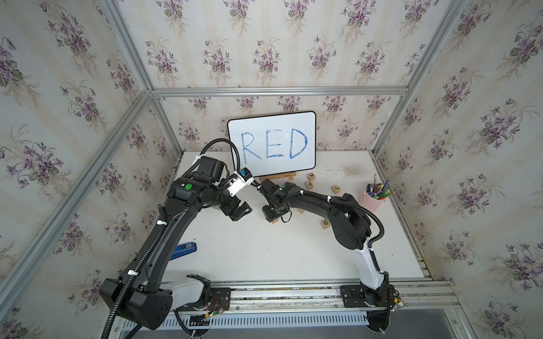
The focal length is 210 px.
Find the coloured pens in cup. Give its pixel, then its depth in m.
(377, 191), 0.928 m
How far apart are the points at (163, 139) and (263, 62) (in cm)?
64.9
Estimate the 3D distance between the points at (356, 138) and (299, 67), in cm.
55.2
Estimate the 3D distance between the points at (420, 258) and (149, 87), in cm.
138.4
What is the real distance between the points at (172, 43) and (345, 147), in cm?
102.5
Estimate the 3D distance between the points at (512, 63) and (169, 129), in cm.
133.7
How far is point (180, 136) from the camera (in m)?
1.17
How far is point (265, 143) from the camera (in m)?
0.98
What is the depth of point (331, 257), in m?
0.84
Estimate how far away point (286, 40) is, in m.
0.84
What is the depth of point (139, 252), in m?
0.40
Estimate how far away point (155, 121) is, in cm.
102.6
